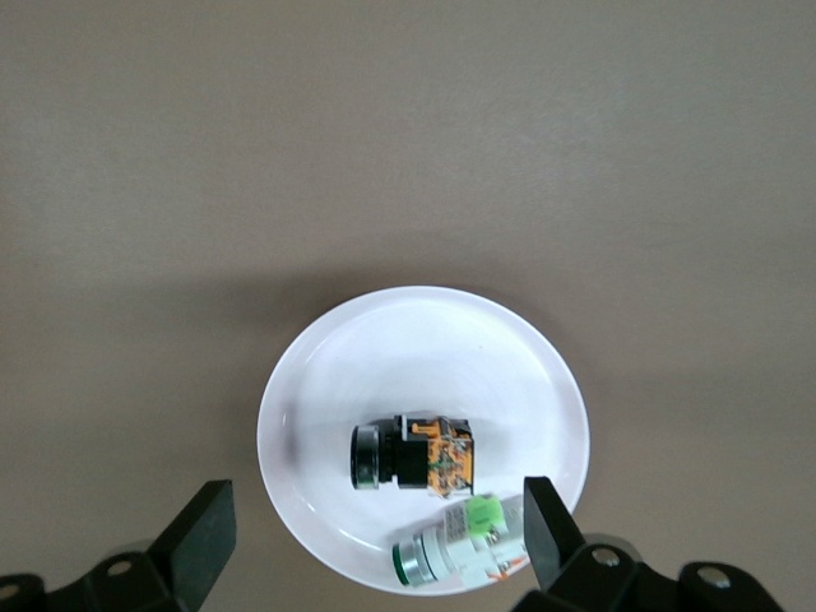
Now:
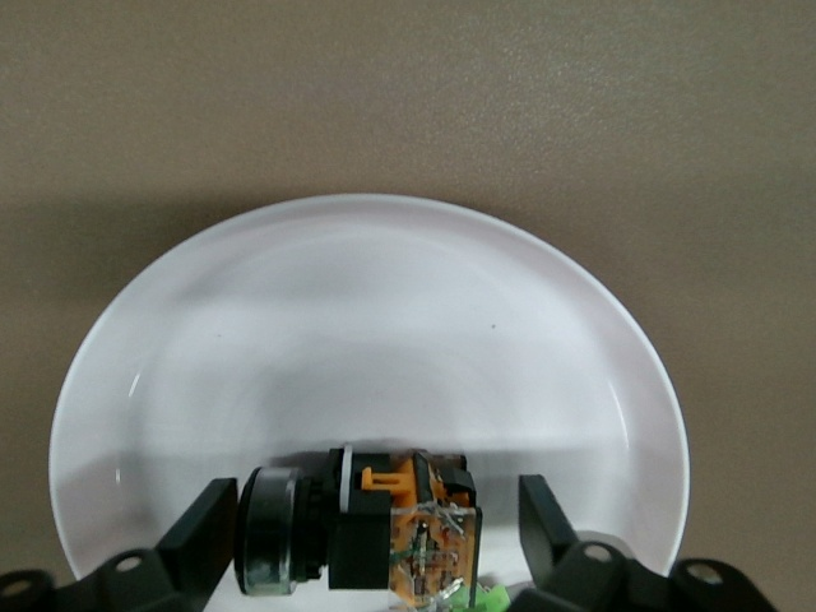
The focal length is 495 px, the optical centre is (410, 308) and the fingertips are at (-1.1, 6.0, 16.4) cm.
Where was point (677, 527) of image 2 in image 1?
[585, 448]
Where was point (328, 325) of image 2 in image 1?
[392, 350]
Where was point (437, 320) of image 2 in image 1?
[450, 345]
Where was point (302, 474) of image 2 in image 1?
[381, 429]
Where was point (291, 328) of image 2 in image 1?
[374, 352]
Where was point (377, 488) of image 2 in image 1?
[421, 432]
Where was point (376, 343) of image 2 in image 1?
[418, 358]
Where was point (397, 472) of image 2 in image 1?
[430, 426]
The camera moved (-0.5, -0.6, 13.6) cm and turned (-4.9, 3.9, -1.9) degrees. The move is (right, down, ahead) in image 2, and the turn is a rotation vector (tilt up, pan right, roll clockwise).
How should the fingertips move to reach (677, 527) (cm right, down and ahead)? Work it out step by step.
In image 1: (585, 448)
Lens distortion: small
Without the rotation = (585, 448) rotated by (4.9, -3.9, 1.9) degrees = (541, 406)
Parallax in x = 541 - 677 = -136 px
Pixels from centre = 541 - 410 = 131 px
Depth = (focal length * move right - pixels from centre * move ahead) / parallax = (495 * (-0.5) - 131 * 13.6) / (-136) = (-247.5 - 1781.6) / (-136) = -2029.1 / (-136) = 14.9 cm
Right of the camera = (x - centre x) * depth / focal length = (677 - 410) * 14.9 / 495 = 8.0 cm
Down from the camera = (y - centre y) * depth / focal length = (527 - 308) * 14.9 / 495 = 6.6 cm
From the fingertips = (right, down, depth) - fingertips = (8.0, 6.6, 14.9) - (-1.1, 6.0, 16.4) = (9.1, 0.6, -1.5) cm
Between the fingers? no
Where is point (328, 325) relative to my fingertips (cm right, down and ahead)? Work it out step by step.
In image 1: (392, 350)
Lens distortion: small
Without the rotation = (392, 350) rotated by (4.9, -3.9, 1.9) degrees = (358, 306)
Parallax in x = 358 - 328 = 30 px
Pixels from centre = 358 - 410 = -52 px
Depth = (focal length * move right - pixels from centre * move ahead) / parallax = (495 * (-0.5) - (-52) * 13.6) / 30 = (-247.5 - (-707.2)) / 30 = 459.7 / 30 = 15.3 cm
Right of the camera = (x - centre x) * depth / focal length = (328 - 410) * 15.3 / 495 = -2.5 cm
Down from the camera = (y - centre y) * depth / focal length = (325 - 308) * 15.3 / 495 = 0.5 cm
From the fingertips = (right, down, depth) - fingertips = (-2.5, 0.5, 15.3) - (-1.1, 6.0, 16.4) = (-1.4, -5.5, -1.1) cm
Between the fingers? no
